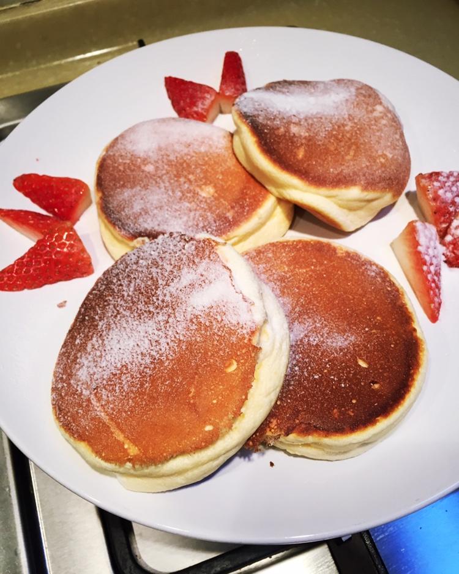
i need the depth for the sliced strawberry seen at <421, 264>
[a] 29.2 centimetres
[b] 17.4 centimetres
[a] 29.2 centimetres
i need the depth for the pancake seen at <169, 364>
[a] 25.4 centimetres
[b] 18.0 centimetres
[a] 25.4 centimetres
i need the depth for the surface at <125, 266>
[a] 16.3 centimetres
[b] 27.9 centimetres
[b] 27.9 centimetres
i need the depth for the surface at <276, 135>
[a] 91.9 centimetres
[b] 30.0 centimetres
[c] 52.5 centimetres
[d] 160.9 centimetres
[b] 30.0 centimetres
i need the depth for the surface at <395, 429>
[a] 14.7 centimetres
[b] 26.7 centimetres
[b] 26.7 centimetres
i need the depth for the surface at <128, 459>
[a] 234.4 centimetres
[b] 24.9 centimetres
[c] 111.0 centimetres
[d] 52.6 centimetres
[b] 24.9 centimetres
